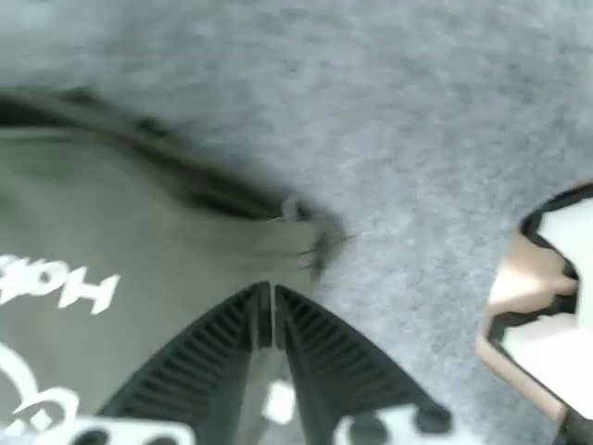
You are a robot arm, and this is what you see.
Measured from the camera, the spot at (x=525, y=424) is 21.4 centimetres away.
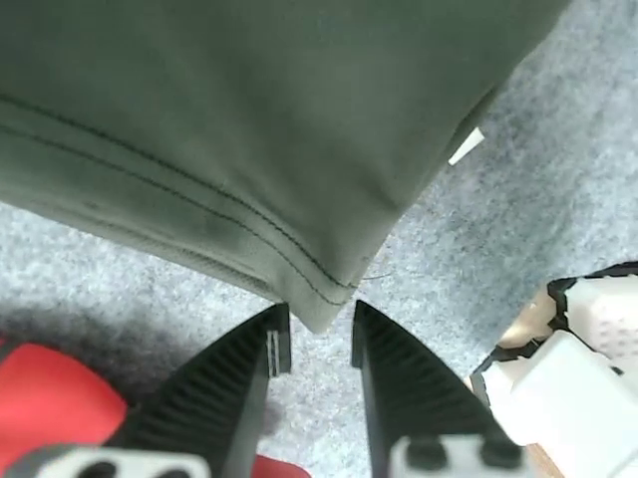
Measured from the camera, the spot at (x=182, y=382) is 9.6 centimetres away.
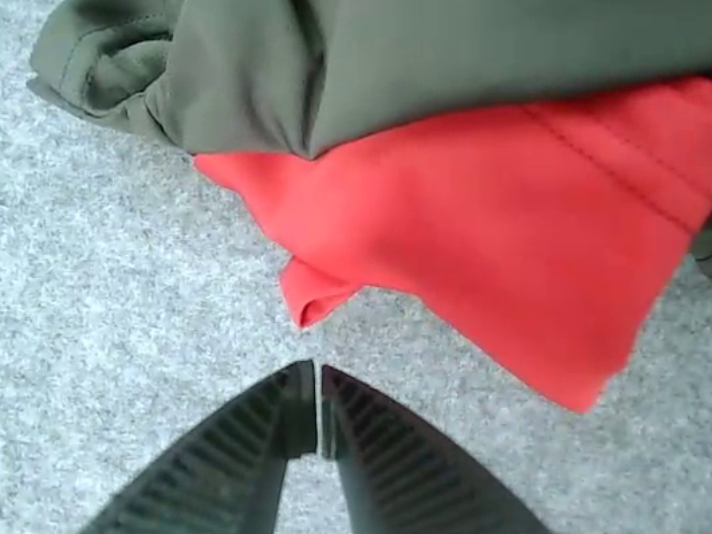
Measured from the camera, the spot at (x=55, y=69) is 16.8 centimetres away.
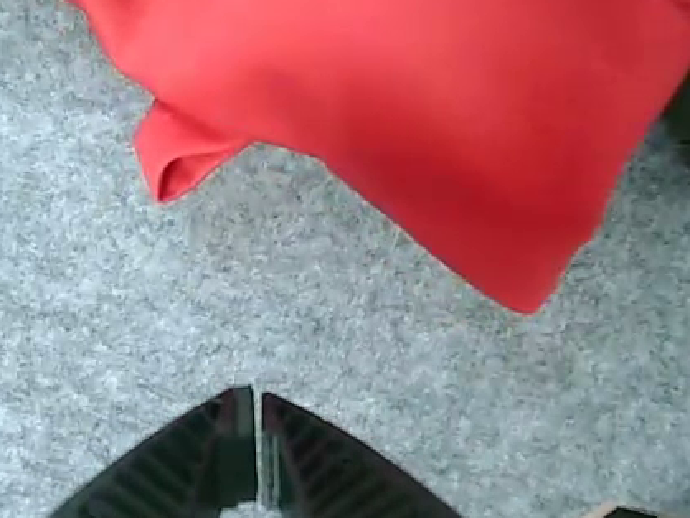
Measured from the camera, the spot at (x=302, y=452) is 11.6 centimetres away.
